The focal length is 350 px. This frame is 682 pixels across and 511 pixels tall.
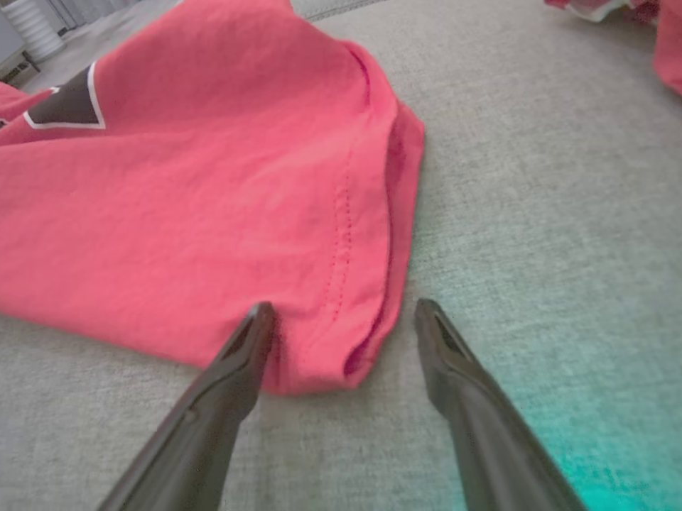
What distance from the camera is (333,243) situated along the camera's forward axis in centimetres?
11.1

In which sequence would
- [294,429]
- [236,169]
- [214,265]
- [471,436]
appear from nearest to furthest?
[471,436], [294,429], [214,265], [236,169]

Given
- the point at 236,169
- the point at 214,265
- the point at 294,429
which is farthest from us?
the point at 236,169

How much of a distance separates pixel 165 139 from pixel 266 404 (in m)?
0.124

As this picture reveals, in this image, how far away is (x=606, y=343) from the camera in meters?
0.082

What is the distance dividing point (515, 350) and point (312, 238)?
2.62 inches

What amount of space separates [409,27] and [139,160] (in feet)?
0.544

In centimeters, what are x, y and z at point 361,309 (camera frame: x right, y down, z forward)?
(0.6, 1.5, 9.7)

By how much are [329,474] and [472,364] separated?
0.142 ft

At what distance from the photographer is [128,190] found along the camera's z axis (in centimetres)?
14.5

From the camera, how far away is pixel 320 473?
81mm

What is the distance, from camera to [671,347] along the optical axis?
78 mm

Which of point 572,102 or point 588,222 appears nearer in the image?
point 588,222

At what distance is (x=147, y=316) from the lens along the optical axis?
0.111 meters

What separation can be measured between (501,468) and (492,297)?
0.048m

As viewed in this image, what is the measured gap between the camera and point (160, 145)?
0.154 m

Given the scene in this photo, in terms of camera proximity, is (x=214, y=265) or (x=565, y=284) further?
(x=214, y=265)

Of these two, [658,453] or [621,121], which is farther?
[621,121]

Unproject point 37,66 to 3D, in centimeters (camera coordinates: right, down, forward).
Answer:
(-200.3, -125.3, 231.5)

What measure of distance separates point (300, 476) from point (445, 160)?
110mm

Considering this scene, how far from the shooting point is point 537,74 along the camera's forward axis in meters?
0.148

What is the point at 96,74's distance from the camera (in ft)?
0.499

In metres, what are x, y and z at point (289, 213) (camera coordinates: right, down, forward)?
(-0.018, -0.014, 0.121)
